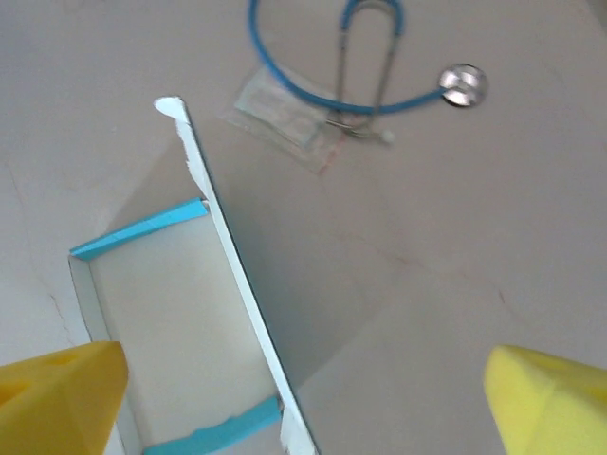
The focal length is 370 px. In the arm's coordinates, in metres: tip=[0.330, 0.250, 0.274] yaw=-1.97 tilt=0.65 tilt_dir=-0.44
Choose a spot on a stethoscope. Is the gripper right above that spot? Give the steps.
Stethoscope: pixel (462, 82)
Spot straight below the gripper: (297, 314)
Gap right in the image ≈ 0.170 m
Gap up in the image ≈ 0.237 m
Image right, in the arm's axes = (cos(yaw), sin(yaw)) = (cos(-1.97), sin(-1.97)) = (-0.389, -0.921)
Image up, in the arm's axes = (-sin(yaw), cos(yaw)) = (0.921, -0.389)
Move = gap right × image right + gap up × image up = 0.170 × (-0.389, -0.921) + 0.237 × (0.921, -0.389) = (0.152, -0.249) m
New position = tip + move = (0.330, 0.250) + (0.152, -0.249) = (0.482, 0.001) m
Distance to move = √(0.152² + (-0.249)²) = 0.292 m
Lined up (within 0.02 m)? 0.292 ≥ 0.02, so no
